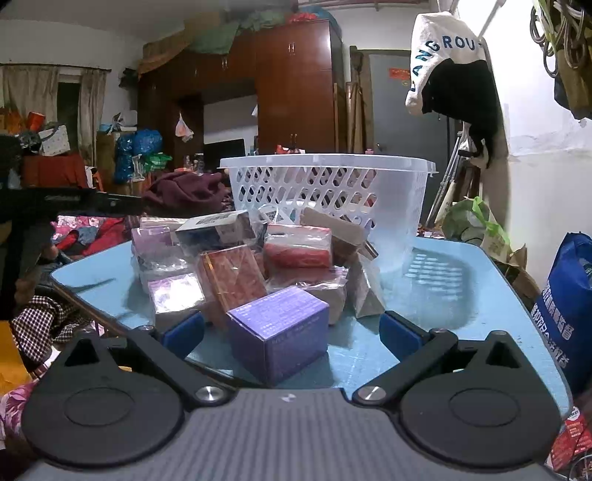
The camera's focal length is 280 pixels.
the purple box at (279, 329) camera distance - 14.4 cm
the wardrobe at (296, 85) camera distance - 230.2 cm
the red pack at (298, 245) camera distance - 21.9 cm
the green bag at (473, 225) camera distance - 85.2 cm
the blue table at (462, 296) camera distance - 24.5 cm
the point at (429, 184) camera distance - 246.5 cm
